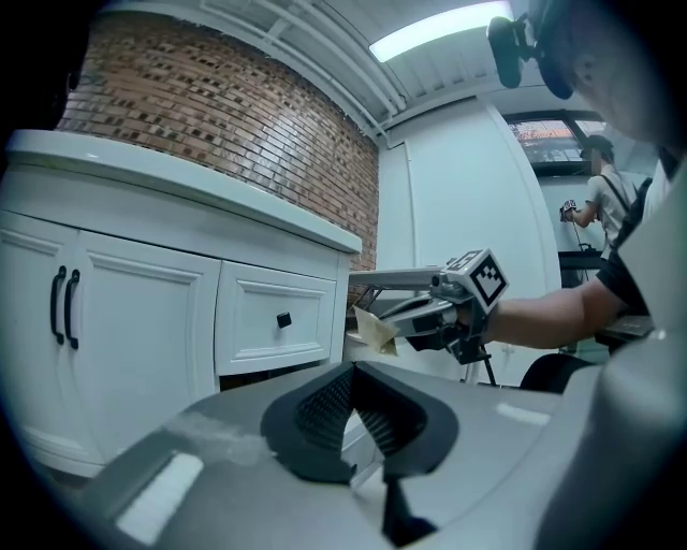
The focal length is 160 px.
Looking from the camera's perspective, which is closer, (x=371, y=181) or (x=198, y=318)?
(x=198, y=318)

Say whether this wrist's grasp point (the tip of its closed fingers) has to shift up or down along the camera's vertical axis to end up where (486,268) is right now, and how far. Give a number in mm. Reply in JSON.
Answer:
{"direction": "up", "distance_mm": 65}

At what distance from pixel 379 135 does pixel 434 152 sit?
31.24 inches

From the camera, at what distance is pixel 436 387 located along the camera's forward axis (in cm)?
6.4

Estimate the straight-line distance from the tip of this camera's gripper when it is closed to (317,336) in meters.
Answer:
0.332

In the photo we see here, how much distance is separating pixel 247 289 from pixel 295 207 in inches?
7.93

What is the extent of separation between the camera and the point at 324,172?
39.67 inches

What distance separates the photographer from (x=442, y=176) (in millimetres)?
1077

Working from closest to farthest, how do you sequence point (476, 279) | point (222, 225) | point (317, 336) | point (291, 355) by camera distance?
point (476, 279) → point (222, 225) → point (291, 355) → point (317, 336)

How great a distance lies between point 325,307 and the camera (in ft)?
1.418

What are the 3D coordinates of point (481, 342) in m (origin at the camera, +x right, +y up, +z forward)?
(0.202, -0.097, 0.191)

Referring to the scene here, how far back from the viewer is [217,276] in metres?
0.255

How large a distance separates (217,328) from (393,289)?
97.1 cm

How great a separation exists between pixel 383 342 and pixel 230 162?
96.8 centimetres

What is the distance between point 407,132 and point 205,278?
2.084m

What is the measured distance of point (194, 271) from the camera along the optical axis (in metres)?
0.226

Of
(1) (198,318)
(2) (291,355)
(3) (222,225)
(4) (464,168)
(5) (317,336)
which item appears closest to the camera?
(1) (198,318)

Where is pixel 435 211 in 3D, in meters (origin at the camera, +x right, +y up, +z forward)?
(0.684, 0.504, 1.097)

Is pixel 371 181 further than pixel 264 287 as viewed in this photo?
Yes

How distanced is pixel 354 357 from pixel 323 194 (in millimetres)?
996

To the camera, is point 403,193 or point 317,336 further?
point 403,193

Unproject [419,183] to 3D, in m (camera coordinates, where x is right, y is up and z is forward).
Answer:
(0.627, 0.801, 1.202)

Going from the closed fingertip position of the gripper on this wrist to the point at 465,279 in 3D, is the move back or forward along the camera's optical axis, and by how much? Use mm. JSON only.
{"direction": "forward", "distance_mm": 64}

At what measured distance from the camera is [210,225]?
0.244 m

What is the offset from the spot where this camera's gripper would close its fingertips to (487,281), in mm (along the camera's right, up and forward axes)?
(174, 47, 58)

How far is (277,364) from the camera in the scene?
33.1 cm

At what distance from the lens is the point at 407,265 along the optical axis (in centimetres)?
119.4
